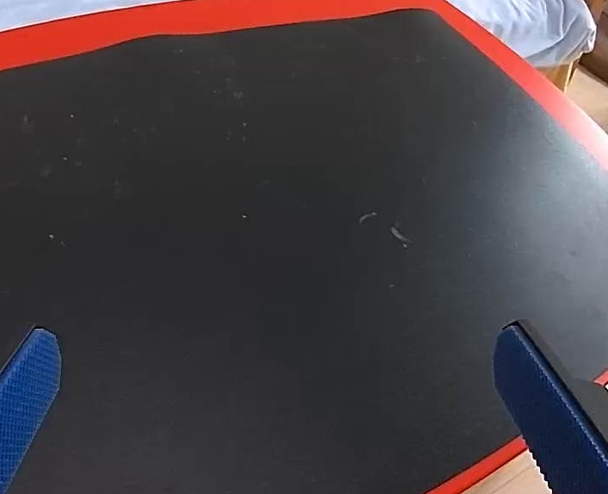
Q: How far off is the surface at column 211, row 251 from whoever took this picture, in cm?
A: 33.1
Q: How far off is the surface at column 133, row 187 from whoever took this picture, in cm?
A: 35.2
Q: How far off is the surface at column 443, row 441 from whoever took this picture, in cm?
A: 27.4
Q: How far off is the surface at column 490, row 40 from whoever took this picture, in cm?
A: 58.0
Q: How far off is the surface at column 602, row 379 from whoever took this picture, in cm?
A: 31.1
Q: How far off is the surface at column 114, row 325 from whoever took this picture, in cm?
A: 28.7
